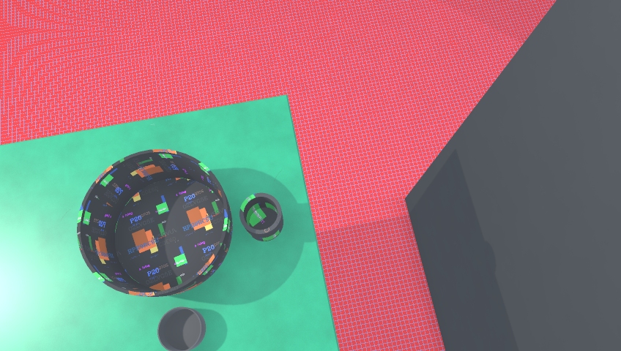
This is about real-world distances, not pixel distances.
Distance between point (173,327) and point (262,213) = 17 cm
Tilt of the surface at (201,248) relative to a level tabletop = 0°
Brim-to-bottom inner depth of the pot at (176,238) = 8 cm
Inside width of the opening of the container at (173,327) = 5 cm
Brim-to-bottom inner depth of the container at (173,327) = 2 cm
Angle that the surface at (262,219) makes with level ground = 0°
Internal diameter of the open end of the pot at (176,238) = 15 cm
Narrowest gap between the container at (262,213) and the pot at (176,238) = 1 cm
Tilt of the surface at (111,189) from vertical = 4°
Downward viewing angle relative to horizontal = 72°
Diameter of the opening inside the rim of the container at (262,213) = 4 cm
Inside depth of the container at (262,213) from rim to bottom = 5 cm
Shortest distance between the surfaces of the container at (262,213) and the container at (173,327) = 11 cm
